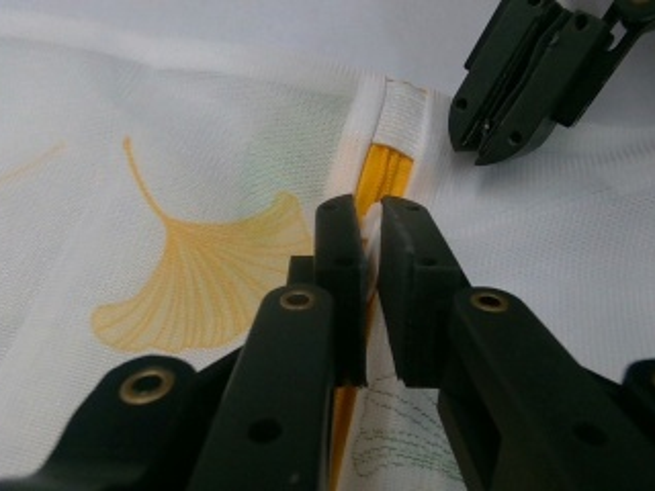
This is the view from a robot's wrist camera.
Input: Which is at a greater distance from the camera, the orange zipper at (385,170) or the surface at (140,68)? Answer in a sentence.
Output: Of the orange zipper at (385,170) and the surface at (140,68), the camera is farther from the surface at (140,68).
